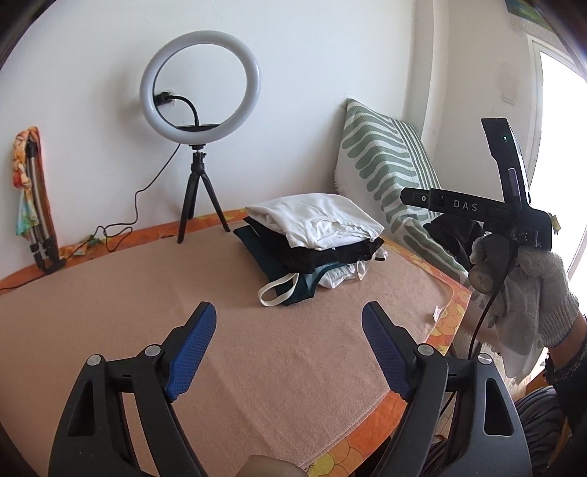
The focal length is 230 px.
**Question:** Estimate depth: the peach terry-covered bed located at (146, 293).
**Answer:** around 0.333 metres

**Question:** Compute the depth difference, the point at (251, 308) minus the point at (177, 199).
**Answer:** around -0.191 metres

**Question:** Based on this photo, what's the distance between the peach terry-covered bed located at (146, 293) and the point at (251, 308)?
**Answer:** around 0.190 metres

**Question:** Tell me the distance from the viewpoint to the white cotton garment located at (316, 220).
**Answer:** around 0.420 metres

